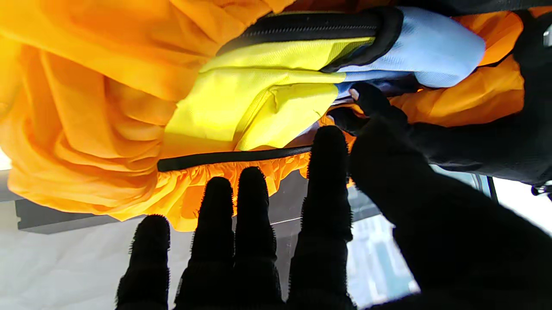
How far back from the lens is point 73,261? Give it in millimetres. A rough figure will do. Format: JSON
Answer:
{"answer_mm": 506}
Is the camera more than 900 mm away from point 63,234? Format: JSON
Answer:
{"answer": false}
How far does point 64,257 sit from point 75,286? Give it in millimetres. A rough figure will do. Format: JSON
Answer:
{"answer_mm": 65}
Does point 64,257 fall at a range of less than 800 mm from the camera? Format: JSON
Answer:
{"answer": true}
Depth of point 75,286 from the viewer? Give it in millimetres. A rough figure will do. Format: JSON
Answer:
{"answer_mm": 498}
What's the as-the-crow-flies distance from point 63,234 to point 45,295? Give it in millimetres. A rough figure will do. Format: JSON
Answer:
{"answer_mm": 124}
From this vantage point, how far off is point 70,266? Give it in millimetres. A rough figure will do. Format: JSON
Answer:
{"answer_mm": 502}
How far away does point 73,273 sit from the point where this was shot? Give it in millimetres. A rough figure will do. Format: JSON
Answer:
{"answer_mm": 501}
